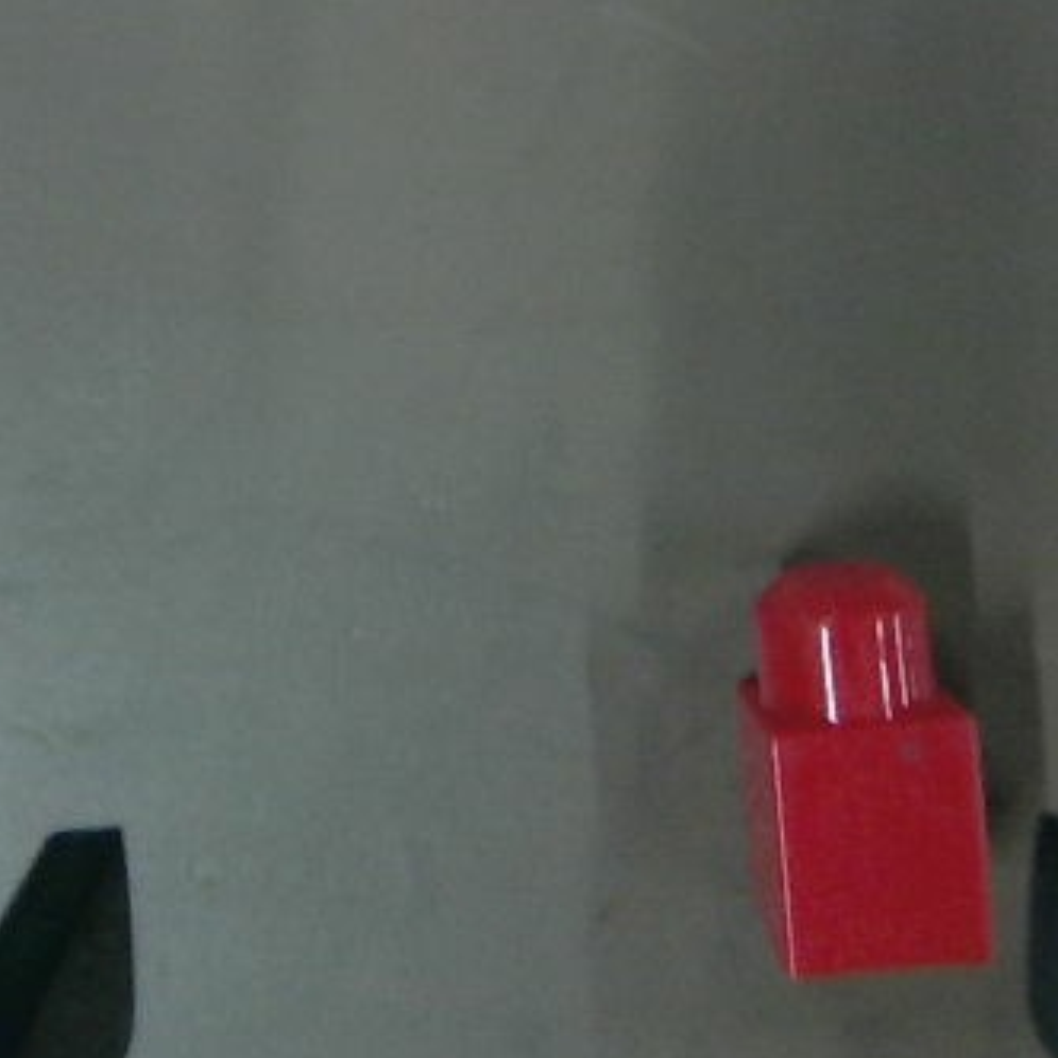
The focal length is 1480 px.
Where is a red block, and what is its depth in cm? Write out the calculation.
Location: (862, 753)
Edge pixels: (845, 565), (879, 969)
Size in the image = √((879 - 845)² + (969 - 565)²) = 405 px
Physical size ≈ 5.9 cm
Depth = focal length × physical size / size in the image = 1480 × 5.9 / 405 = 21.6 cm
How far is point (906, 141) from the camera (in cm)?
24.7
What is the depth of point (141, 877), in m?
0.252
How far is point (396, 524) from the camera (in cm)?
25.0
